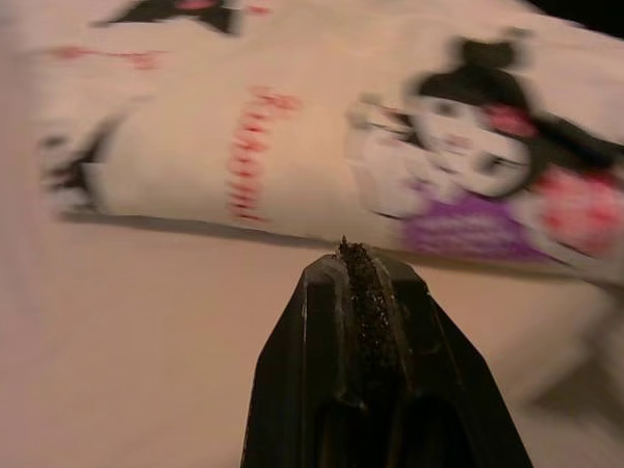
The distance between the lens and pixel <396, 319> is 2.8 in.
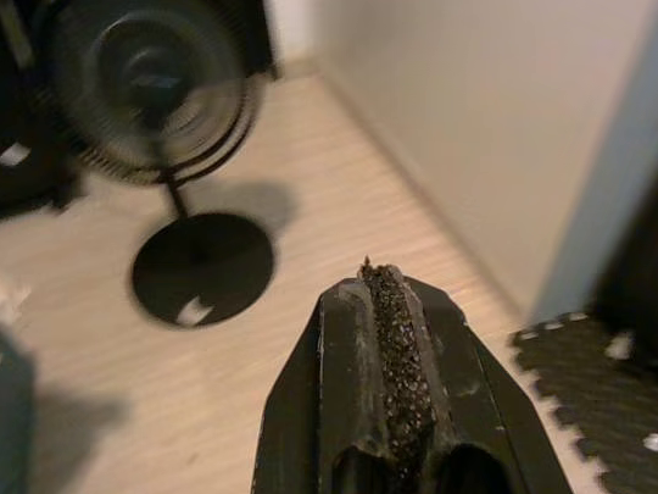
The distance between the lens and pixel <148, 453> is 34.1 in.
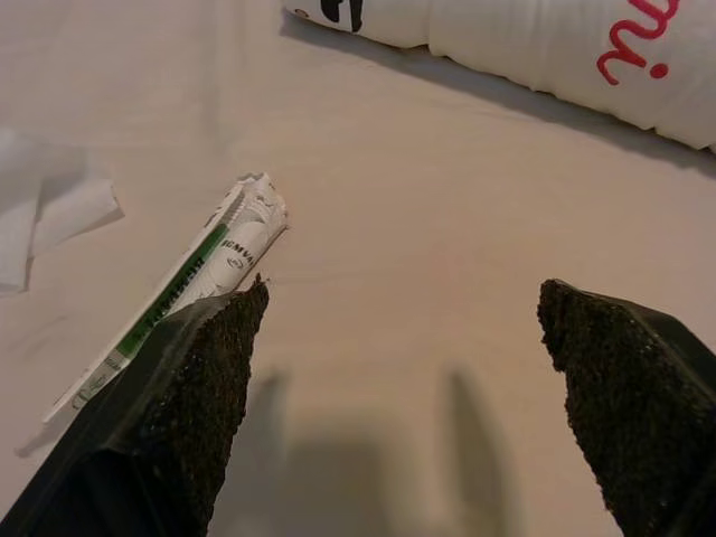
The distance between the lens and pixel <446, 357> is 7.4 in.
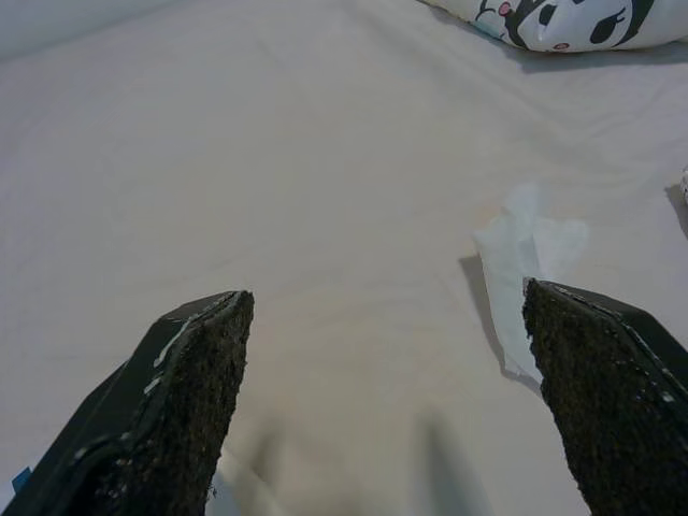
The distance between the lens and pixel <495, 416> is 7.2 in.
